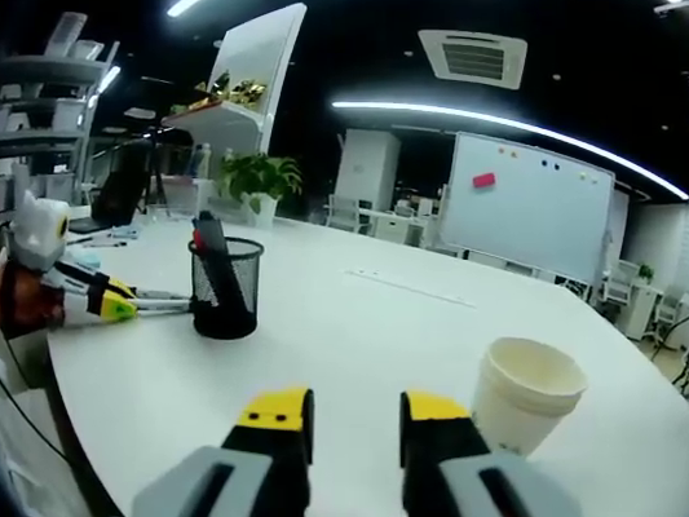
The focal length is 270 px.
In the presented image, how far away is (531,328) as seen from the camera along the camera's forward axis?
0.410 meters

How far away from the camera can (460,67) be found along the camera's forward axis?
206.7 cm

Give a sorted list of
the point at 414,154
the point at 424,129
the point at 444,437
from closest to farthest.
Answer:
the point at 444,437, the point at 424,129, the point at 414,154

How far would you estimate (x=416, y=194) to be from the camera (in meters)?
6.036

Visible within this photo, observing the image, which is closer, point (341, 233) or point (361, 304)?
point (361, 304)

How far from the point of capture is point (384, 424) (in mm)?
188

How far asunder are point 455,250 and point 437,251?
0.227 m

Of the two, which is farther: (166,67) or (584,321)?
(166,67)

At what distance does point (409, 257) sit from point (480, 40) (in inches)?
83.24

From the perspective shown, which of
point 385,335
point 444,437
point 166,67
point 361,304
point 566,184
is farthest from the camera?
point 166,67

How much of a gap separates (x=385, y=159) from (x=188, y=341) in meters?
6.003

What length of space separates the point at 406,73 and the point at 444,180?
322.2cm

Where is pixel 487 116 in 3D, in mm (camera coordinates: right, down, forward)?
(2054, -2076, 3165)

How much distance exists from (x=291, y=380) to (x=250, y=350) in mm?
62

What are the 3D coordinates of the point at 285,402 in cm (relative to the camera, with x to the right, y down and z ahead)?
(-2.5, 5.8, 9.8)

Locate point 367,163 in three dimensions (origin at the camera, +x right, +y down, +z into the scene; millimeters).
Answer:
(507, -2134, 5836)

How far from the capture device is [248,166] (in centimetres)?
97.3

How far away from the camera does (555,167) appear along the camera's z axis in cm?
96.8

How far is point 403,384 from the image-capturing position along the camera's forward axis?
24.5 centimetres

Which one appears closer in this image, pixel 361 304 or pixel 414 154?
pixel 361 304

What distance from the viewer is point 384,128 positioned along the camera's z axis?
218.58 inches

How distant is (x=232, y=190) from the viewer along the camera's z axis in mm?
1018

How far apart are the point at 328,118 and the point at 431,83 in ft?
9.066
